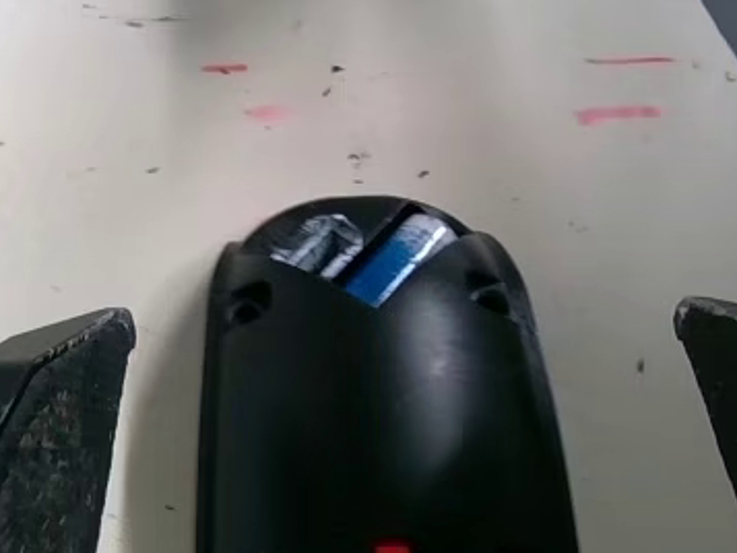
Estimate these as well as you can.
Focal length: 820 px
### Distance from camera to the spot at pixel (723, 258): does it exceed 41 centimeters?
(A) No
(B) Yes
A

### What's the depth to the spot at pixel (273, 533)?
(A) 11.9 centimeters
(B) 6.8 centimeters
A

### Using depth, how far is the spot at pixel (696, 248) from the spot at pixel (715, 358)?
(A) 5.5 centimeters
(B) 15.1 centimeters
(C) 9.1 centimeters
C

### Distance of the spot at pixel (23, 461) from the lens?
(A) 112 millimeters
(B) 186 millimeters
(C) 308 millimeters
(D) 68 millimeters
D

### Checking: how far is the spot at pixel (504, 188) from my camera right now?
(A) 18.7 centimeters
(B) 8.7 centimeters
A

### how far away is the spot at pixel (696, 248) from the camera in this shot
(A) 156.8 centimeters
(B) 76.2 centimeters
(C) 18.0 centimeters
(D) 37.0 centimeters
C

